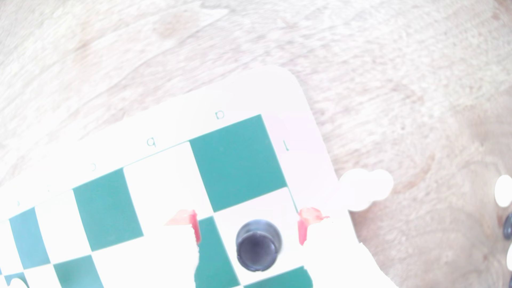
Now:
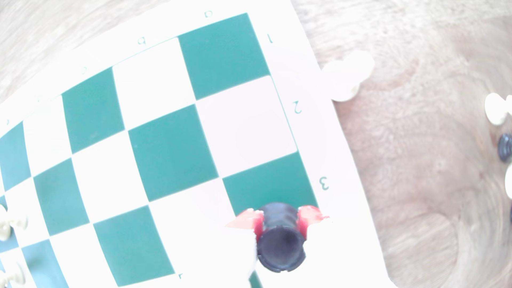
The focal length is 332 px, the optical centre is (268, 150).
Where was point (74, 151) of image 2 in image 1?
[92, 249]
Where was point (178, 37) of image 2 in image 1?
[190, 141]
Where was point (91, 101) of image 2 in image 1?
[104, 202]
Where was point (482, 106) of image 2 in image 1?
[492, 191]
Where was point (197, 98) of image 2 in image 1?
[214, 210]
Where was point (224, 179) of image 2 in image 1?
[244, 286]
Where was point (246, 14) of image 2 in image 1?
[259, 117]
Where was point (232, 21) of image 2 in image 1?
[246, 124]
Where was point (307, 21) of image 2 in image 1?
[324, 122]
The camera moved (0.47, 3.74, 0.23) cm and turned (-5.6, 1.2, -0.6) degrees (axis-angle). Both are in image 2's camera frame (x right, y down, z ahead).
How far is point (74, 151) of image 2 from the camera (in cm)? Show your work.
In image 1: (92, 249)
Lens distortion: too large to triangulate
Depth ≈ 14.7 cm
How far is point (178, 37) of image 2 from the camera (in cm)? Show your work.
In image 1: (190, 141)
Lens distortion: too large to triangulate
Depth ≈ 15.2 cm
